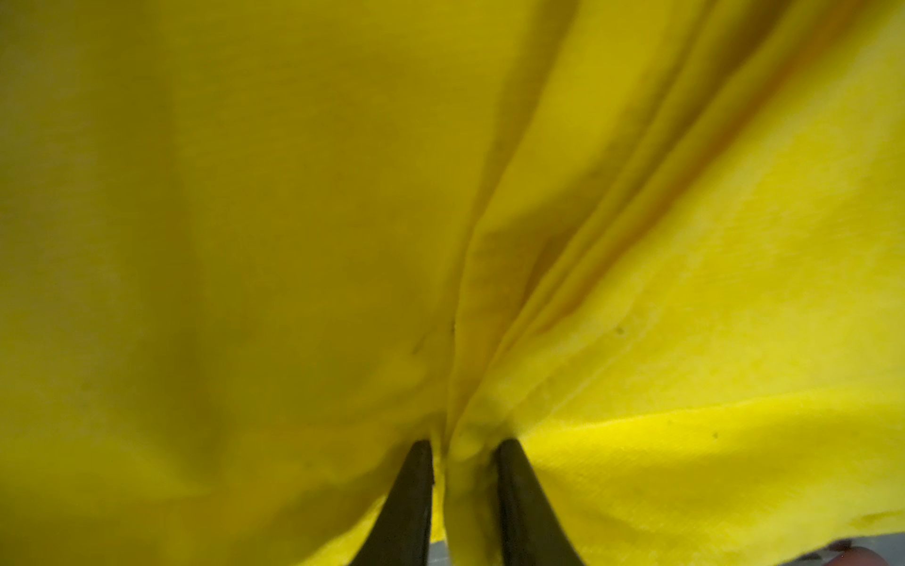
The arm brings its fingertips to the cloth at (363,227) by translating the gripper 22 mm to the left, 64 mm up and 10 mm forward.
